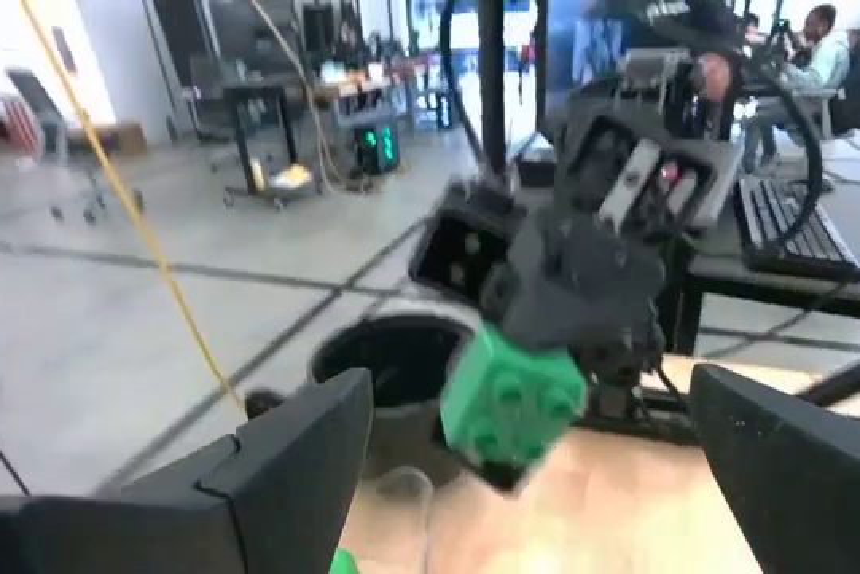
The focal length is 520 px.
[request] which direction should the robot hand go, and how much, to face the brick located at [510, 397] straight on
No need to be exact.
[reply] Left by 0 cm; down by 2 cm.
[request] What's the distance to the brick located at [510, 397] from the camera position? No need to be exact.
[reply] 15 cm.
